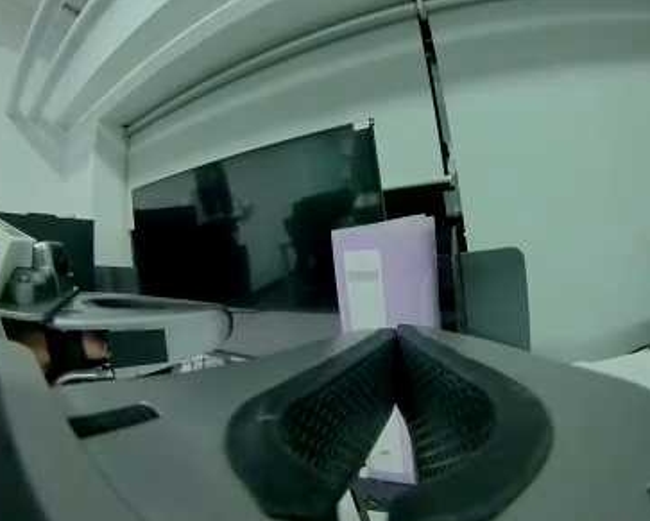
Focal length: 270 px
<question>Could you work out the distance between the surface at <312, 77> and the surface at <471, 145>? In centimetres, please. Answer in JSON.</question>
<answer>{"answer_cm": 60.3}</answer>
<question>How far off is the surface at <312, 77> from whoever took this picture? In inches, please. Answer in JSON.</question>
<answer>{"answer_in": 32.2}</answer>
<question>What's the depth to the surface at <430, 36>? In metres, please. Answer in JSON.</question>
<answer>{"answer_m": 0.594}</answer>
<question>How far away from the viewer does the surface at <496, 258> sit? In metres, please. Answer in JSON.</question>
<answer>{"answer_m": 0.391}</answer>
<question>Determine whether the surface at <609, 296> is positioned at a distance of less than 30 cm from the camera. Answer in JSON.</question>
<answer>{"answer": false}</answer>
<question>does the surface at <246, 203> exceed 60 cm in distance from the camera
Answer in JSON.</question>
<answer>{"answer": false}</answer>
